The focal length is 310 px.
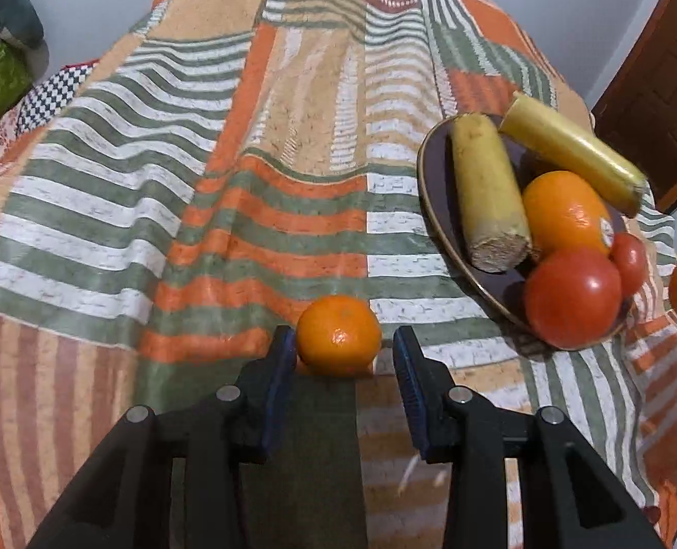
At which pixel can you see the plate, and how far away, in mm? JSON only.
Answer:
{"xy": [436, 202], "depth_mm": 165}

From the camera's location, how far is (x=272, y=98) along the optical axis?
0.594 feet

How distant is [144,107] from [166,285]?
0.483 feet

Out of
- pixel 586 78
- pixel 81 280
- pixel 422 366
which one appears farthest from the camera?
pixel 586 78

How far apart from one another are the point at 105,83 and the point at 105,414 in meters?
0.214

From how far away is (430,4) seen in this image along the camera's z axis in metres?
0.310

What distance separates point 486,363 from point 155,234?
171mm

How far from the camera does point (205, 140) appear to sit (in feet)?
0.602

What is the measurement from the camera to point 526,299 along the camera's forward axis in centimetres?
12.8

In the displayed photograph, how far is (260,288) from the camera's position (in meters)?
0.134

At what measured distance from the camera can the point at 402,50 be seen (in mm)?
237

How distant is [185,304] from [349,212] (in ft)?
0.315

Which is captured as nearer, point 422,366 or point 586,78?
point 422,366

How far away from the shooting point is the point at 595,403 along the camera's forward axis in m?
0.123

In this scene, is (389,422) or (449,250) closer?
(389,422)

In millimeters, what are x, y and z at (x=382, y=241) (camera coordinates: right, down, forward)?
(23, -17, 163)

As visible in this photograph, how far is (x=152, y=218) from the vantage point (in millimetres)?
133

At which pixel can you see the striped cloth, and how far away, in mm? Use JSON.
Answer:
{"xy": [193, 212], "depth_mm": 152}

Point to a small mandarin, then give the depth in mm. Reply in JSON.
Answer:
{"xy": [339, 336], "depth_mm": 118}

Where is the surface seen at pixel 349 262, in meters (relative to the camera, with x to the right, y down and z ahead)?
(0.006, -0.006, 0.158)
